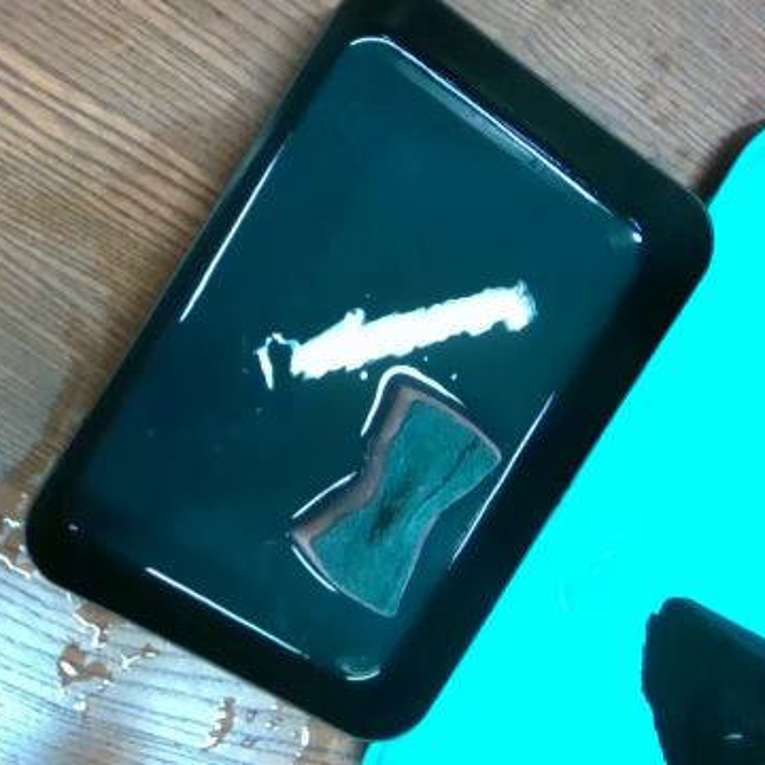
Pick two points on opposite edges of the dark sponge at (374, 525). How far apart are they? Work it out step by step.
Physical span ≈ 10.0 cm
Opposite edges: (330, 588), (455, 411)
Apparent span = √((455 - 330)² + (588 - 411)²) = 217 px
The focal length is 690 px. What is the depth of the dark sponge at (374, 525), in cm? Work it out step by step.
Distance from the camera = focal length × physical span / apparent span = 690 × 10.0 / 217 = 31.8 cm
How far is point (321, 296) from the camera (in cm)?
30.6
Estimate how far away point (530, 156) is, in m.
0.311
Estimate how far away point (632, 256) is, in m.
0.323
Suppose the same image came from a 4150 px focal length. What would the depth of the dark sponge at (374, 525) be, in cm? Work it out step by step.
Distance from the camera = focal length × physical span / apparent span = 4150 × 10.0 / 217 = 191.2 cm
